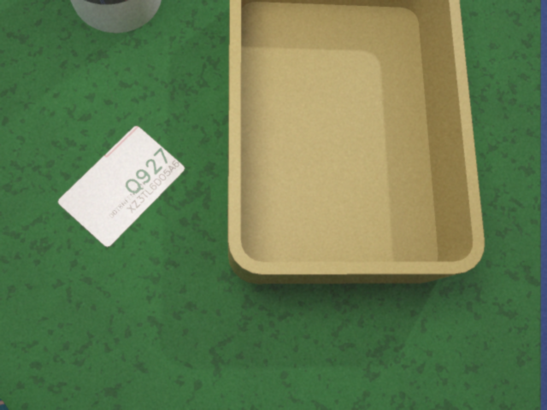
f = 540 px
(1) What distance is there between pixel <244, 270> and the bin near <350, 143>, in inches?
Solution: 6.0 inches.
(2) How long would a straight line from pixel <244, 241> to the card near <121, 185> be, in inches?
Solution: 4.1 inches.
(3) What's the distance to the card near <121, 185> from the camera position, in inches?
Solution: 16.8 inches.
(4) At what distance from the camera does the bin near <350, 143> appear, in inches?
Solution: 17.7 inches.
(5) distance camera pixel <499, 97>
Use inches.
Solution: 18.6 inches.
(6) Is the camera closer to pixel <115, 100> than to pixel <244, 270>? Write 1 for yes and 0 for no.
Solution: 0
